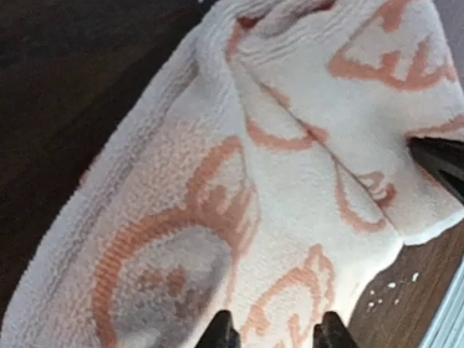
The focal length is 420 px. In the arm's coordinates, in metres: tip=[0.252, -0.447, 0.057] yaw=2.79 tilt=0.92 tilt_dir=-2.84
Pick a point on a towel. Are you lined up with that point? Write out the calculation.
Towel: pixel (255, 188)
Where the gripper would land if lowered straight down: (220, 306)
Error right in the image ≈ 0.018 m
Error up in the image ≈ 0.033 m
Image right, in the arm's axes = (cos(yaw), sin(yaw)) = (cos(2.79), sin(2.79)) = (-0.939, 0.344)
Image up, in the arm's axes = (-sin(yaw), cos(yaw)) = (-0.344, -0.939)
Move = error right × image right + error up × image up = 0.018 × (-0.939, 0.344) + 0.033 × (-0.344, -0.939) = (-0.028, -0.025) m
Target = tip + move = (0.252, -0.447) + (-0.028, -0.025) = (0.224, -0.472) m
Distance to move = √((-0.028)² + (-0.025)²) = 0.038 m
Lined up (within 0.02 m)? 0.038 ≥ 0.02, so no
